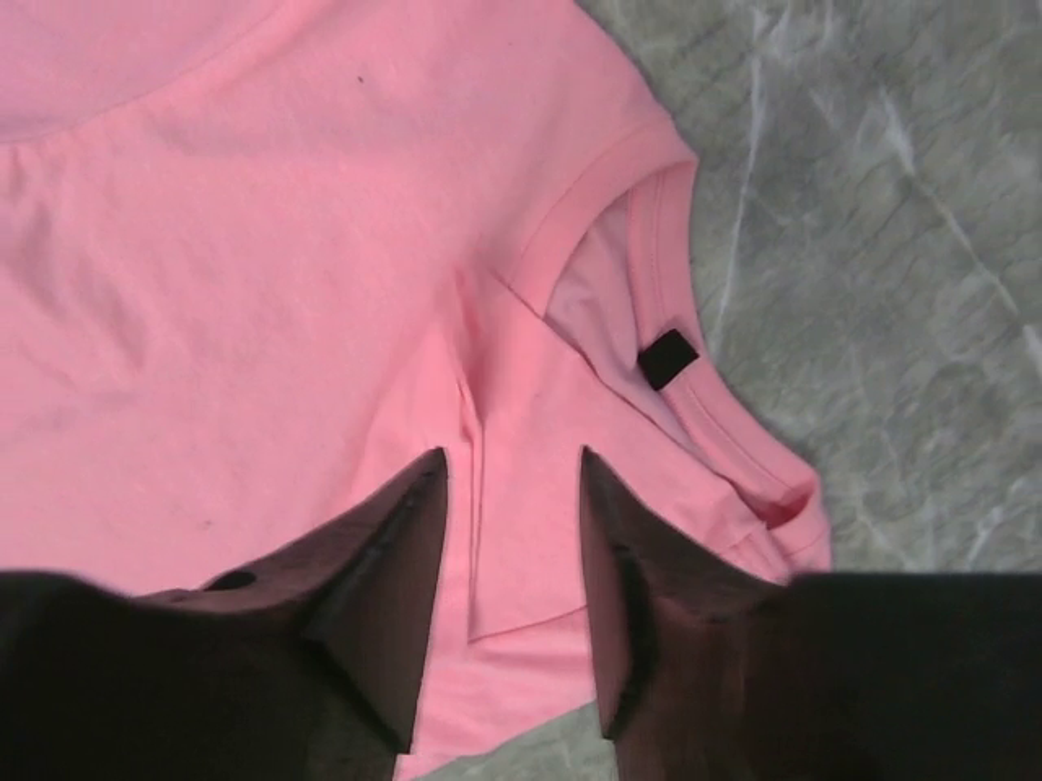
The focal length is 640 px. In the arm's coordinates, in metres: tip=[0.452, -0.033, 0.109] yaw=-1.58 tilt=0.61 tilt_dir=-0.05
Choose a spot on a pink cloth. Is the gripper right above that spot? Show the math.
Pink cloth: at (323, 239)
Where the gripper would land: (515, 371)
Error right in the image ≈ -0.068 m
Error up in the image ≈ 0.048 m
Image right, in the arm's axes = (cos(yaw), sin(yaw)) = (cos(-1.58), sin(-1.58)) = (-0.009, -1.000)
Image up, in the arm's axes = (-sin(yaw), cos(yaw)) = (1.000, -0.009)
Move = error right × image right + error up × image up = -0.068 × (-0.009, -1.000) + 0.048 × (1.000, -0.009) = (0.049, 0.068) m
New position = tip + move = (0.452, -0.033) + (0.049, 0.068) = (0.501, 0.035) m
Distance to move = √(0.049² + 0.068²) = 0.084 m
Lined up (within 0.02 m)? 0.084 ≥ 0.02, so no
